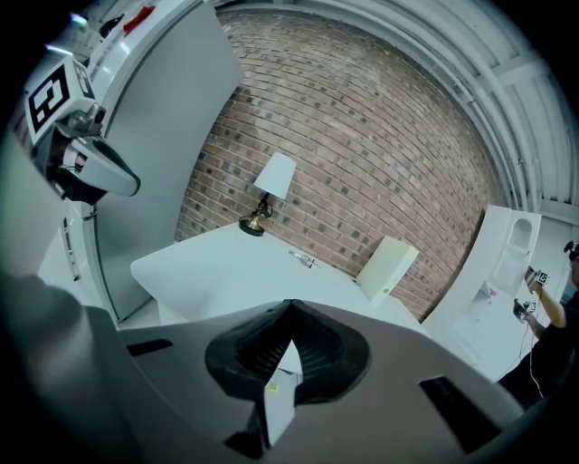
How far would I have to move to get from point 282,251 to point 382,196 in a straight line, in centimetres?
approximately 63.5 cm

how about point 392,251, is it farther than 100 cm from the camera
no

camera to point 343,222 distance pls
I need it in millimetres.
approximately 730 mm

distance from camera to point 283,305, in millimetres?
approximately 99 mm

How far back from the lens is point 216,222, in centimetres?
approximately 78.3 cm

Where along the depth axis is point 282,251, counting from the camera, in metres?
approximately 0.645 m

